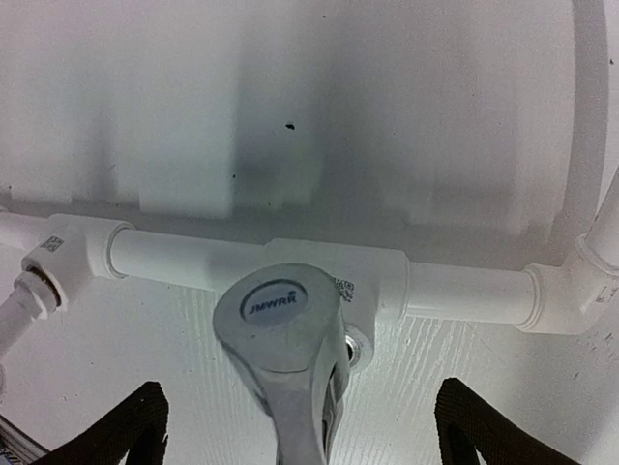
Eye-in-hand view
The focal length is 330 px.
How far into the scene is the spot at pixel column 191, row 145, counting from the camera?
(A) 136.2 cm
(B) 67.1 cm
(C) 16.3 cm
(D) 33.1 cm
(C) 16.3 cm
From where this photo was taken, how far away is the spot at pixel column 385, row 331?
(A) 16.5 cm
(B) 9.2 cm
(A) 16.5 cm
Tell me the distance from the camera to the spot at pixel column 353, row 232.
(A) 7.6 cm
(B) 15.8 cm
(B) 15.8 cm
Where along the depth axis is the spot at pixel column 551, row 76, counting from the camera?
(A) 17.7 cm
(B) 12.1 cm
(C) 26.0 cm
(B) 12.1 cm
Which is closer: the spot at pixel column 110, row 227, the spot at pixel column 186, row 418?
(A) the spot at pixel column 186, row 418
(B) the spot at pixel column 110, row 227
(B) the spot at pixel column 110, row 227
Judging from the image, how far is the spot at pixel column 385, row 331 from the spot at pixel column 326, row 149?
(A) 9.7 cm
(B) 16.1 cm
(A) 9.7 cm
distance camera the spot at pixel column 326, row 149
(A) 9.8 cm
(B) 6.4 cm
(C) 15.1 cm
(C) 15.1 cm
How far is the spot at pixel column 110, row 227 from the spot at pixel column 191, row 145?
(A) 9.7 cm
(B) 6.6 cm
(B) 6.6 cm
